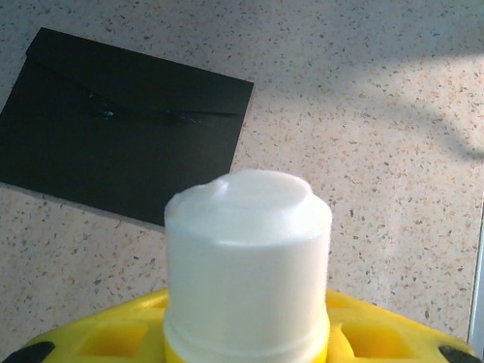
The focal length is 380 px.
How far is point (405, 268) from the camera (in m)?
0.27
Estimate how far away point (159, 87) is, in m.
0.29
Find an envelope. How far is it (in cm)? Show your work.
Pixel: (112, 129)
Endpoints: (7, 100), (232, 161)
Apparent size = √((232 - 7)² + (161 - 100)²) = 233 px
Real size ≈ 17.5 cm
Distance from the camera = focal length × real size / apparent size = 380 × 17.5 / 233 = 28.5 cm
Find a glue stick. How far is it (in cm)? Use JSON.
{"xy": [245, 324], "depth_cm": 5.1}
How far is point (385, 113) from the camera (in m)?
0.30
